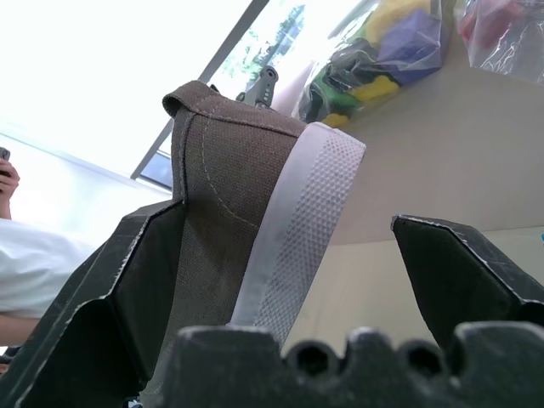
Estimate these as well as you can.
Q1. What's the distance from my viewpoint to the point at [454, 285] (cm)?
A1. around 7.4cm

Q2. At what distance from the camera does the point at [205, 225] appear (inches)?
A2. around 4.2in

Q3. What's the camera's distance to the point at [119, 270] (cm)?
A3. around 6.0cm

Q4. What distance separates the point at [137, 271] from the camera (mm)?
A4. around 64mm

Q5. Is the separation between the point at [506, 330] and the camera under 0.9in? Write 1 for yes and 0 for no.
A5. 0

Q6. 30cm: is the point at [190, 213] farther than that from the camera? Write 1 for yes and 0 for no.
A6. 0

